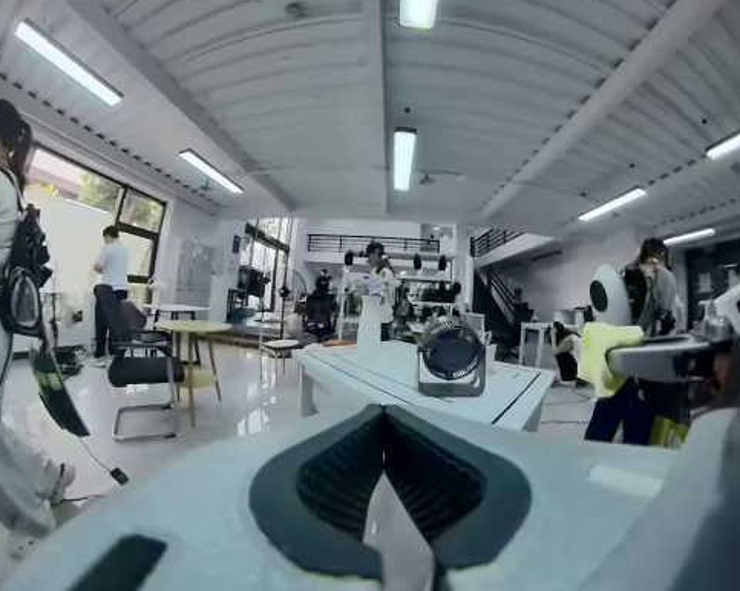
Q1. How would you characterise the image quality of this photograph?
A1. The image is well lit but somewhat soft, with strong wide-angle distortion.

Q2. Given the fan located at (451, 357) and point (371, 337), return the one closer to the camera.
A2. fan located at (451, 357)

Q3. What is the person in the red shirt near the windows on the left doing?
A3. The shirt of the person near the windows is white rather than red, and that person is standing.

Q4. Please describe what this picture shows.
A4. A wide-angle view from a gripper shows its dark jaws in the foreground and, beyond them, a bright indoor workspace with tables, chairs, a small fan and several people.

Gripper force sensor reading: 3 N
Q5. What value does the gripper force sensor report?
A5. The gripper force sensor reports 3 N.

